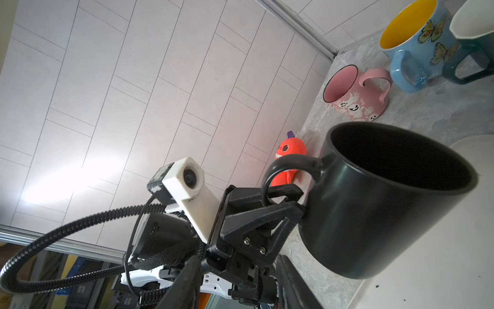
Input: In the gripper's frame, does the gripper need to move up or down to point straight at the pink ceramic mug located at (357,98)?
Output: Up
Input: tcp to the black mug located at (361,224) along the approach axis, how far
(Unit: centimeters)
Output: 2.2 centimeters
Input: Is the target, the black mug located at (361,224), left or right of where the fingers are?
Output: Right
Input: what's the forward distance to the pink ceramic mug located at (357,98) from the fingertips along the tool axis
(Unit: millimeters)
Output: 344 millimeters
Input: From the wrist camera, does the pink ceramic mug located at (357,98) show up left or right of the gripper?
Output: Right
